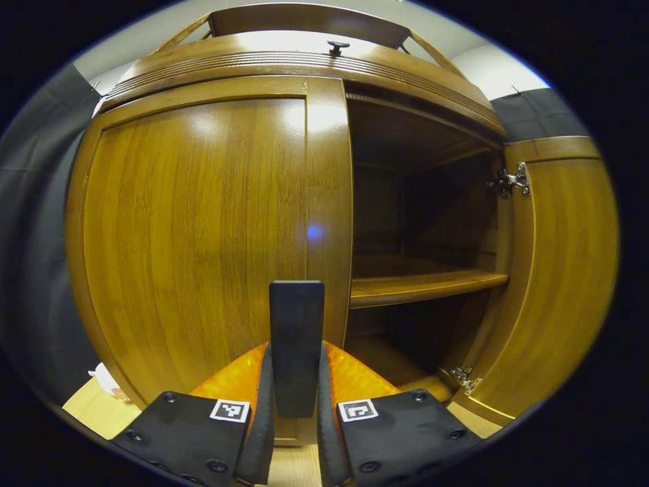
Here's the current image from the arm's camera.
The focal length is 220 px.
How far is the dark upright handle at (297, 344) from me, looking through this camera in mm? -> 113 millimeters
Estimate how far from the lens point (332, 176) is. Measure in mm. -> 157 millimeters
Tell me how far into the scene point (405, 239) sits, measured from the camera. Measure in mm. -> 518 millimeters
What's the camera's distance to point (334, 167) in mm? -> 157 millimeters
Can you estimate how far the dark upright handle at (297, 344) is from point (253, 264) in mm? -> 76 millimeters
